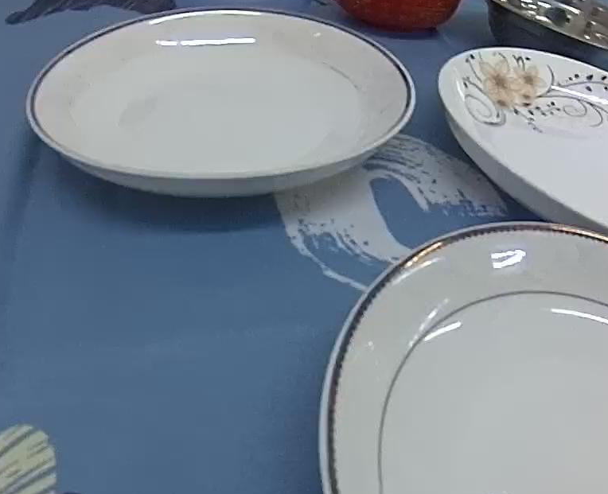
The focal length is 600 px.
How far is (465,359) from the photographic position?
0.18m

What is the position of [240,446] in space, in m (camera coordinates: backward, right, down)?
(-0.161, -0.018, 0.056)

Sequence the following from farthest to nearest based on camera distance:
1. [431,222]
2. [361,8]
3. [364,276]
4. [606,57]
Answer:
[361,8] > [606,57] > [431,222] > [364,276]

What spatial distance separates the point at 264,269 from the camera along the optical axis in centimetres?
21.5

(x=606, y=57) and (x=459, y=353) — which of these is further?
(x=606, y=57)

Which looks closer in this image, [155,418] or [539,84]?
[155,418]

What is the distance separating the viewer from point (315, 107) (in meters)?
0.29

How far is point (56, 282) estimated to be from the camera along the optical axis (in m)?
0.20

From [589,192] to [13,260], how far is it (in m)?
0.26

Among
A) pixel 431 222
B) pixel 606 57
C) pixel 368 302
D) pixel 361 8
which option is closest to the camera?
pixel 368 302

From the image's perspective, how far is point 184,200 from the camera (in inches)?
9.44

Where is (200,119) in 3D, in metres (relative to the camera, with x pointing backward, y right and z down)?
(-0.280, -0.049, -0.062)

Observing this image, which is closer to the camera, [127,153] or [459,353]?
[459,353]

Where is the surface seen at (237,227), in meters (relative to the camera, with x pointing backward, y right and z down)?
(-0.230, -0.026, -0.008)

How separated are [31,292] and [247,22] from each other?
20.5 cm

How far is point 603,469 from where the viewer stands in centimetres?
15.5

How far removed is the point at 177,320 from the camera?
0.19 metres

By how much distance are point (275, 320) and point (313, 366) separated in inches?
0.86

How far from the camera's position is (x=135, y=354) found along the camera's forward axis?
0.18 meters

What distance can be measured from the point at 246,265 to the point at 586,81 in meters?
0.25

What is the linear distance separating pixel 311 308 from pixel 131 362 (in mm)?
63

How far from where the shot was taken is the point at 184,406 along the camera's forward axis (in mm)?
169

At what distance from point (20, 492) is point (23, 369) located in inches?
1.72
